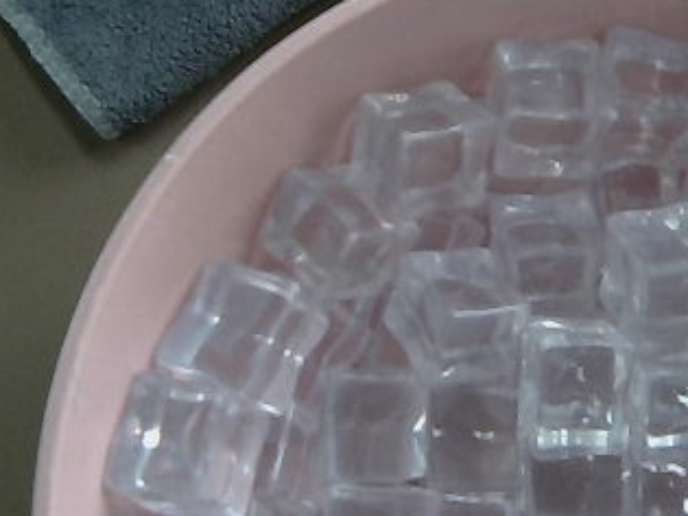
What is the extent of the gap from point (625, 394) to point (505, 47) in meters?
0.074

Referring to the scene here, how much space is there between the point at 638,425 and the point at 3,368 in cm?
16.6

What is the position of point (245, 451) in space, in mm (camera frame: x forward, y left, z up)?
(202, 19, -37)

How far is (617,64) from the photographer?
20.0 centimetres

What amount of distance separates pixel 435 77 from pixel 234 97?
0.152ft

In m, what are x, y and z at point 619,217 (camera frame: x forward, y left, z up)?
(0.202, -0.056, 0.008)

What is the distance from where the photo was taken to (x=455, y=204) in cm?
21.1

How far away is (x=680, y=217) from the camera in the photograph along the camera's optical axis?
0.653 ft

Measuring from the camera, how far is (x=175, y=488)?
7.74 inches

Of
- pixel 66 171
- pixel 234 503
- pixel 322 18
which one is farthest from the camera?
pixel 66 171

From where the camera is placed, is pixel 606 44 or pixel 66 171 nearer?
pixel 606 44

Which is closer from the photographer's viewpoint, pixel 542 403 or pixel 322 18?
pixel 322 18

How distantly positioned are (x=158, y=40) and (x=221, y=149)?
0.101 m

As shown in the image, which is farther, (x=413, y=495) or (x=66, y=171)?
(x=66, y=171)

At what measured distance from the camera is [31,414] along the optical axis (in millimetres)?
274

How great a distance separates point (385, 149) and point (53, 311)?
11.7 centimetres

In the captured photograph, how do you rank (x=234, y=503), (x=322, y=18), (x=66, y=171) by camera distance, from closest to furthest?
1. (x=322, y=18)
2. (x=234, y=503)
3. (x=66, y=171)

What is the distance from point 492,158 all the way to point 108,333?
8.3cm

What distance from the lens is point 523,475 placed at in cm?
20.7

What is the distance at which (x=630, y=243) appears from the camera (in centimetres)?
19.8

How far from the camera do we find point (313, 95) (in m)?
0.191

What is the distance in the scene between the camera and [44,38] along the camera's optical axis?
0.276 metres

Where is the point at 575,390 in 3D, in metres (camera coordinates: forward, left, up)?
(0.203, -0.047, -0.027)
